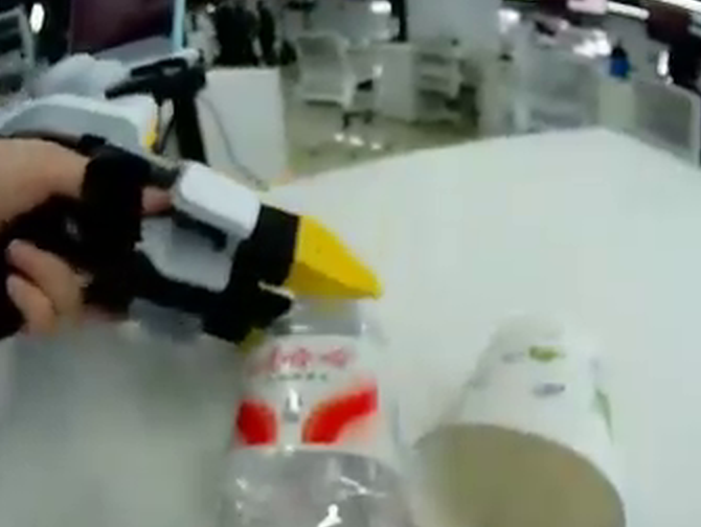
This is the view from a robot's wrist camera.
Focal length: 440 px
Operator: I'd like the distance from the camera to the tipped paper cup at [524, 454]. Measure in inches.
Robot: 3.9 in
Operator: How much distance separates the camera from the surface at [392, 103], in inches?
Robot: 143.0 in
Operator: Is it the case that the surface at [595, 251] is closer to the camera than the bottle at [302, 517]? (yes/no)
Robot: no
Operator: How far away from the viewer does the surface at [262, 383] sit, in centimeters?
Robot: 13.0 cm
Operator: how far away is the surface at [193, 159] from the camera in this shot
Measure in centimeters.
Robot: 58.3 cm
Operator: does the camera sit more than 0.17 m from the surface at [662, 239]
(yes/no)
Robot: yes
